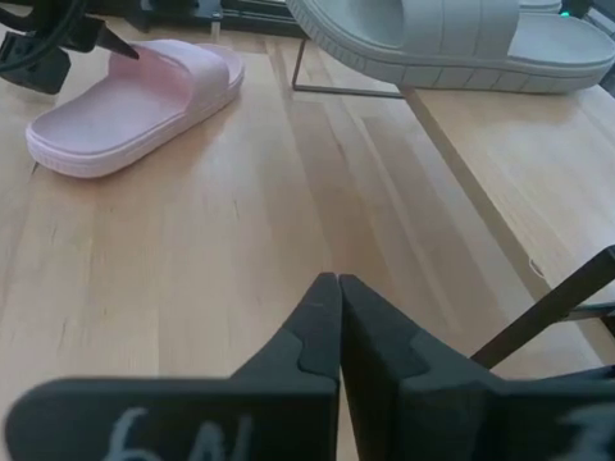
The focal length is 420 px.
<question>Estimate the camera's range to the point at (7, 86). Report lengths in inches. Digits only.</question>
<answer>15.8</answer>
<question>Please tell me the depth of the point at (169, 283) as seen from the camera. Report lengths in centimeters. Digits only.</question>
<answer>30.2</answer>
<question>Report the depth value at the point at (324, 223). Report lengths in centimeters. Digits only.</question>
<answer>37.9</answer>
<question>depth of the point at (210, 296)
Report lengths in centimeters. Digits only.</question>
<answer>30.4</answer>
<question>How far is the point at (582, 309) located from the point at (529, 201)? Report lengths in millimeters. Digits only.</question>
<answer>58</answer>
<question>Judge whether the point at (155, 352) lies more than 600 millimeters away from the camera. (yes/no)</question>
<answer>no</answer>
